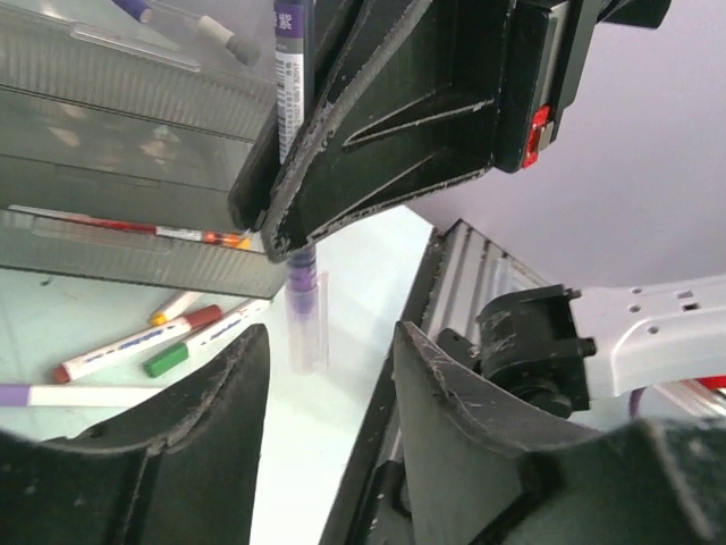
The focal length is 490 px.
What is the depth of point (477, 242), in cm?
64.5
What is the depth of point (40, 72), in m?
0.27
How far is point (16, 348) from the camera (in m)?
0.30
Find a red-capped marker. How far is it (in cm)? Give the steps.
Location: (163, 334)
Edge pixels: (53, 378), (222, 310)
Size in pixels = √((222 - 53)² + (378 - 310)²) = 182 px
True size ≈ 12.1 cm
Depth = focal length · true size / size in pixels = 490 · 12.1 / 182 = 32.6 cm
